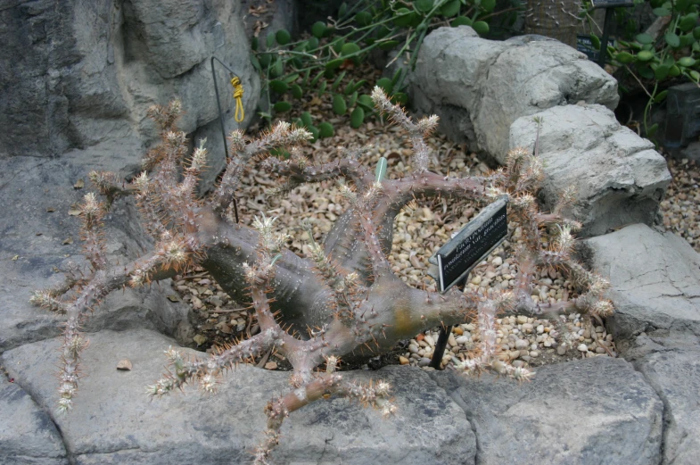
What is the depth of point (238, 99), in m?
2.830
